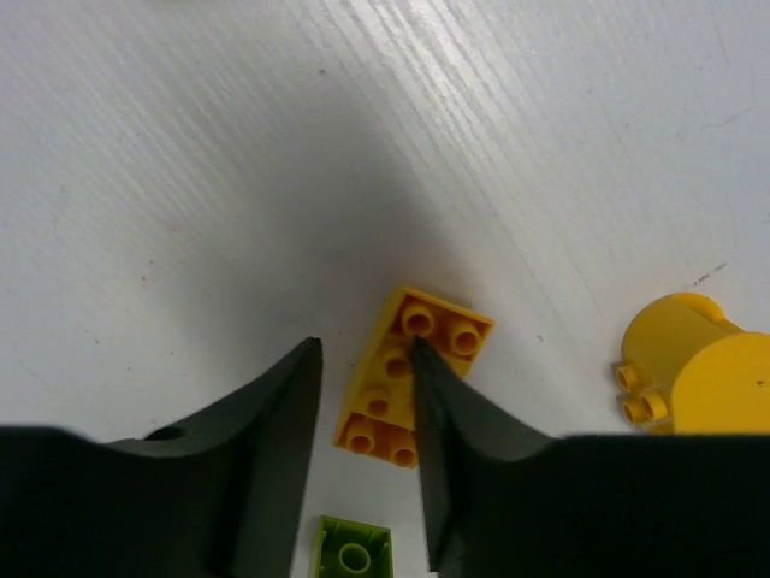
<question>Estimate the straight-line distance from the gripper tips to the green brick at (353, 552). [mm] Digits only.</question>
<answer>98</answer>
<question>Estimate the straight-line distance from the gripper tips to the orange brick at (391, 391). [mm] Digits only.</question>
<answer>16</answer>
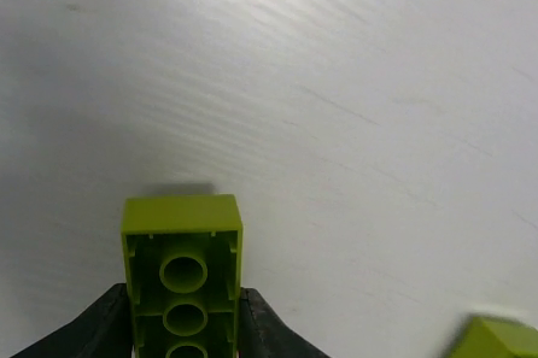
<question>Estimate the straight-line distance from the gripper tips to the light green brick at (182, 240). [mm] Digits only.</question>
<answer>27</answer>
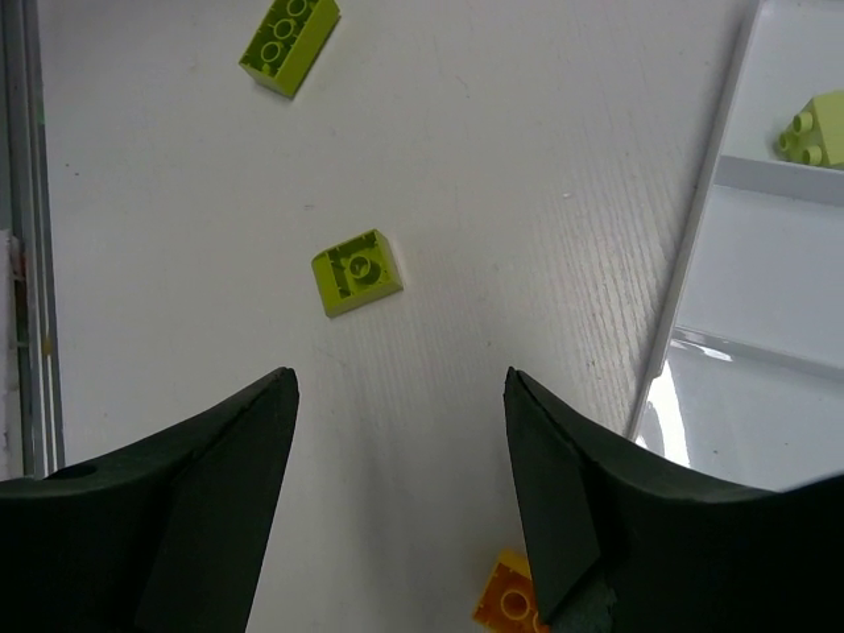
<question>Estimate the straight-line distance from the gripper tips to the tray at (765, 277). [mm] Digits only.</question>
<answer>197</answer>
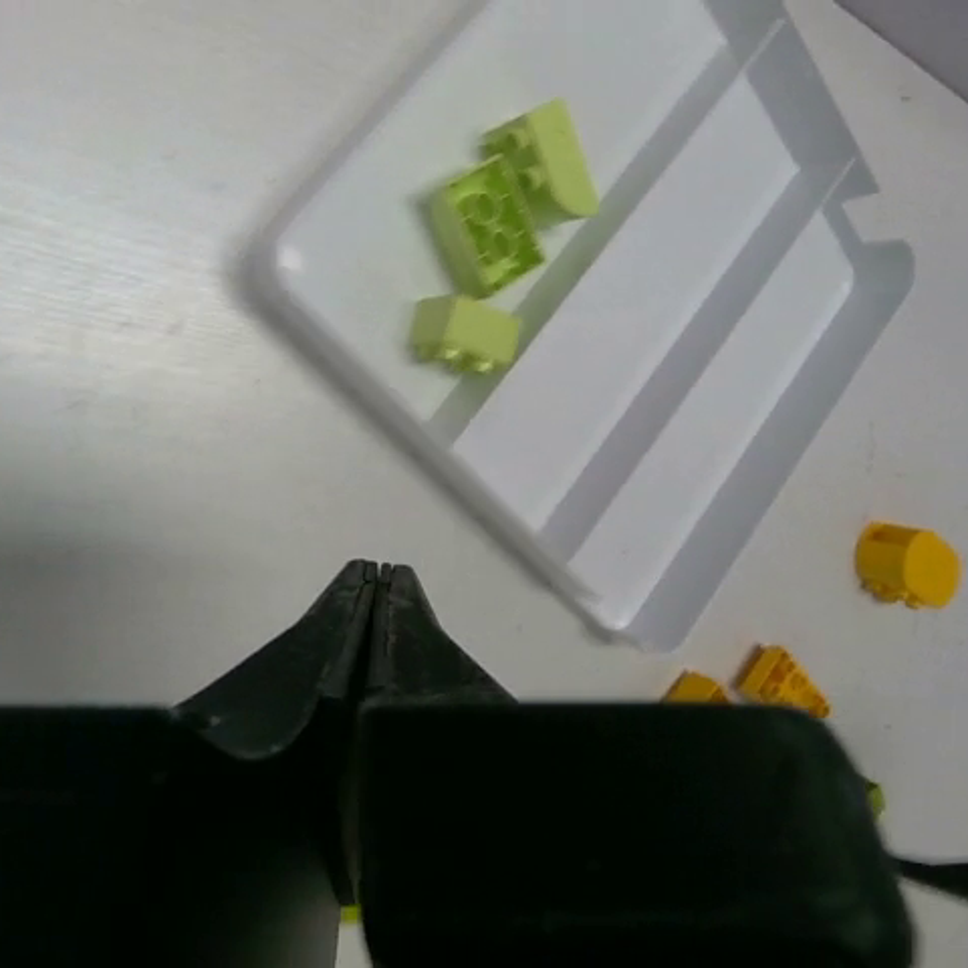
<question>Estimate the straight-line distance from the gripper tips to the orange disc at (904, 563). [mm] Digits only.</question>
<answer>432</answer>
